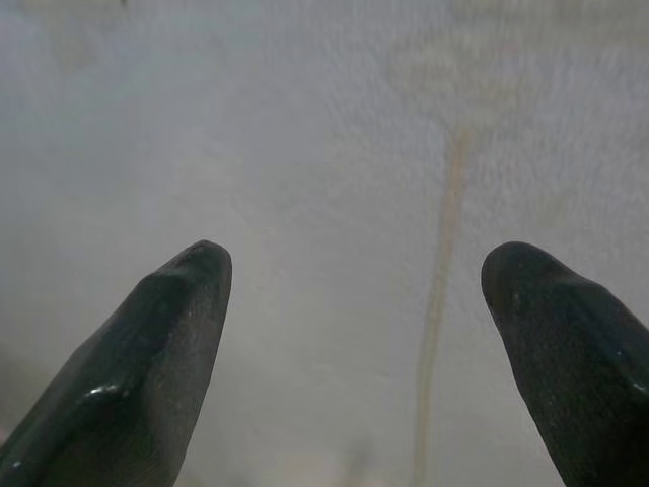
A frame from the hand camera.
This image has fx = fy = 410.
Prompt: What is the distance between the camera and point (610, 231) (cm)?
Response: About 15.7cm.

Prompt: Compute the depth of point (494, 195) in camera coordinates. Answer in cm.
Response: About 16.6cm.

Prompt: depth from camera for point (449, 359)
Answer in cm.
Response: About 22.1cm.

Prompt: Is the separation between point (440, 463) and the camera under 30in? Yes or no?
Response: Yes.

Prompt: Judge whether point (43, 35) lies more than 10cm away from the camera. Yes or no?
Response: Yes.

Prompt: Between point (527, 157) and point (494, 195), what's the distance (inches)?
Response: About 0.8in.

